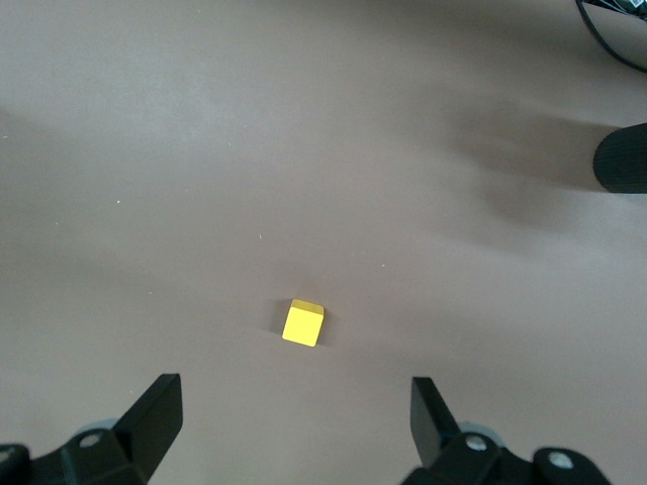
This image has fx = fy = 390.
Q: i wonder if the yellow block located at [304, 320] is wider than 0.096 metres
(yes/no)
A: no
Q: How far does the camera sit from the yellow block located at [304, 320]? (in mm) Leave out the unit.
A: 571
